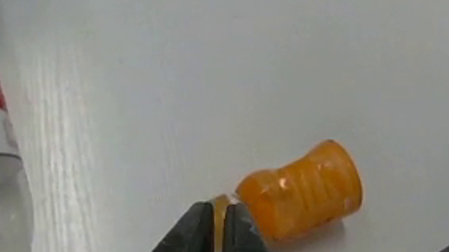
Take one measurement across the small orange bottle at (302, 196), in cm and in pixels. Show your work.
Real span ~ 5.0 cm
Opposite edges: (289, 166), (316, 226)
Span in the image = sqrt((316 - 289)**2 + (226 - 166)**2) = 66 px
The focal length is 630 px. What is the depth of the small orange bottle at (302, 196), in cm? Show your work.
Distance = focal length * real span / span in the image = 630 * 5.0 / 66 = 47.7 cm
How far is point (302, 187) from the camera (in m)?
0.458
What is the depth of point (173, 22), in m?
0.554
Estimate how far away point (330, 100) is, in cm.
56.9
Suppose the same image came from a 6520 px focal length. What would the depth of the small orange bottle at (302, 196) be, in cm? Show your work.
Distance = focal length * real span / span in the image = 6520 * 5.0 / 66 = 493.9 cm
